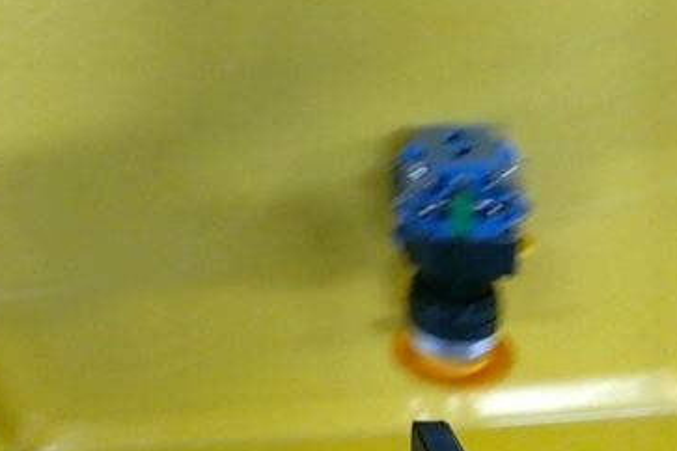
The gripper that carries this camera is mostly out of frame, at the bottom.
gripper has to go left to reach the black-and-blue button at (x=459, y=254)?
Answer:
No.
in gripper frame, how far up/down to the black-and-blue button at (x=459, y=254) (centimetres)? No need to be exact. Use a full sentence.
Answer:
The gripper's vertical error to the black-and-blue button at (x=459, y=254), expressed in its own frame, is 3cm up.
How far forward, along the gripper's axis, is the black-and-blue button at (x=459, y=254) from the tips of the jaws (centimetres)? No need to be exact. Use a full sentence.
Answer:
In the gripper's forward direction, the gap from the tips to the black-and-blue button at (x=459, y=254) measures 4cm.
